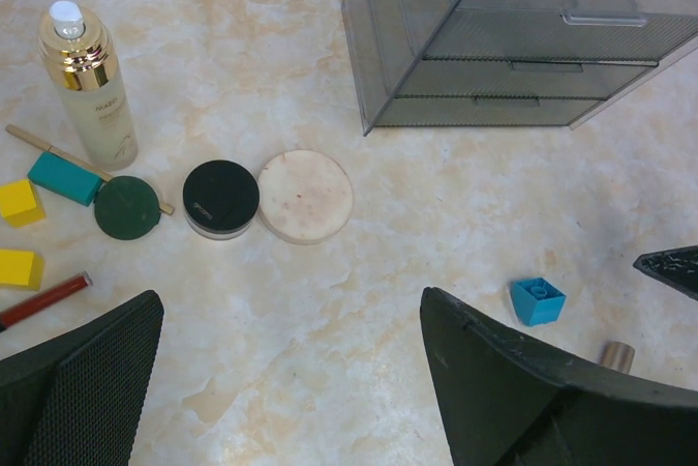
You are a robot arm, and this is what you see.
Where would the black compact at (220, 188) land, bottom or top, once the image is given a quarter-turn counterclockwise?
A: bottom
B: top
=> A
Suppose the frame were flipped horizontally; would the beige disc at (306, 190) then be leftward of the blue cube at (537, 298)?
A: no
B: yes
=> A
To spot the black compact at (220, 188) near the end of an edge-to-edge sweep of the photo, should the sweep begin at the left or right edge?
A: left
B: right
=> B
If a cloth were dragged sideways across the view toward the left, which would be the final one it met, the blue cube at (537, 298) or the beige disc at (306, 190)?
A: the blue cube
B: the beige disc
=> B
